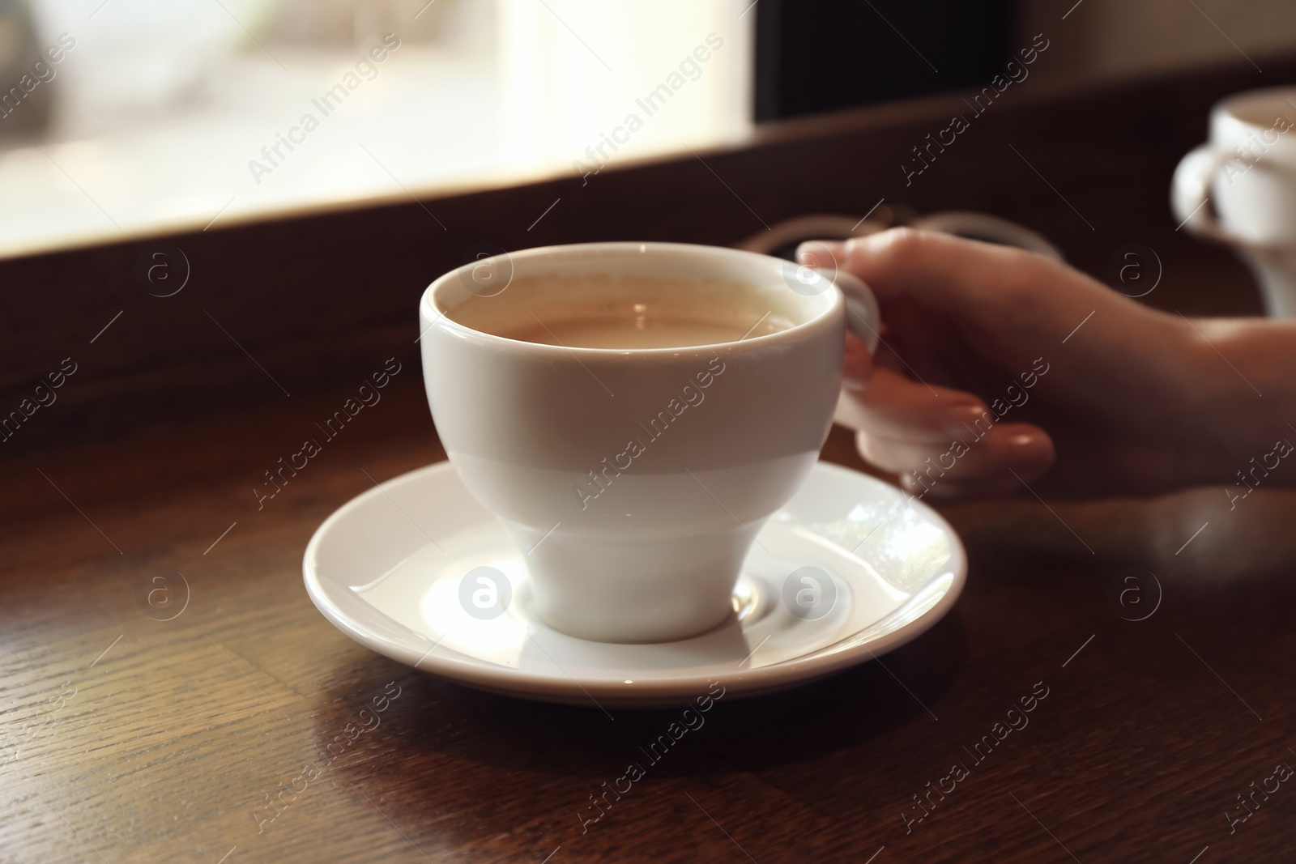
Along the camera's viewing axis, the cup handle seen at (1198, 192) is 23.8 in out.
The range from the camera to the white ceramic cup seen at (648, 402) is 15.4 in.
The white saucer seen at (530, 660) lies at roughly 16.2 in from the camera.
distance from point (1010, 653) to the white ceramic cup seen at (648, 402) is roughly 4.5 in
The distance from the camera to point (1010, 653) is 17.1 in.
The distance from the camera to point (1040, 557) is 19.1 in.
